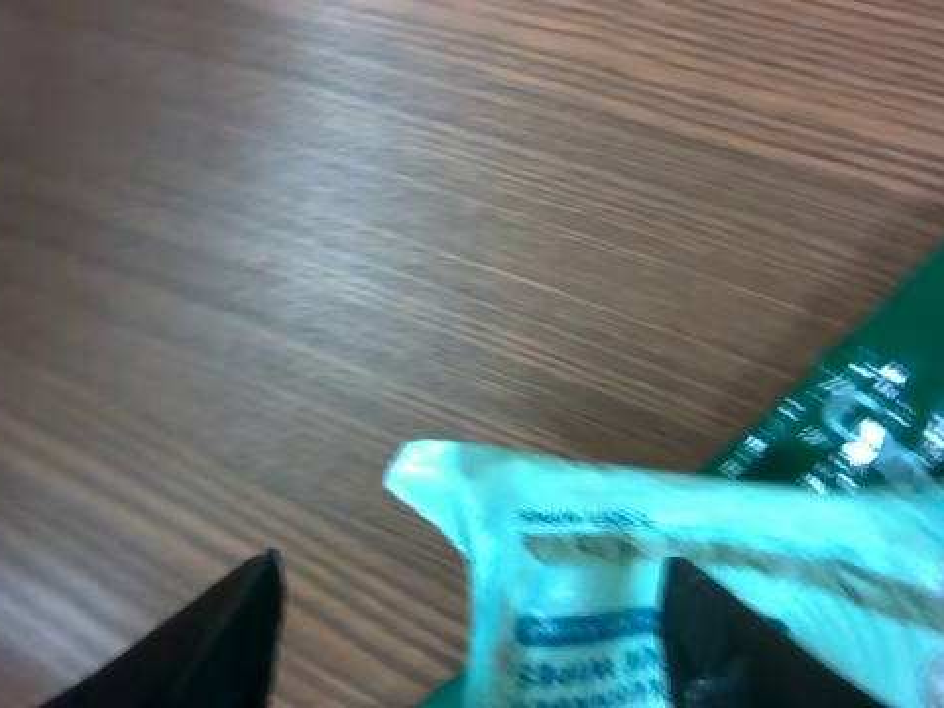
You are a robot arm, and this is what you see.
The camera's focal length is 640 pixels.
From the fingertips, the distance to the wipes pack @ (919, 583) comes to 8cm.
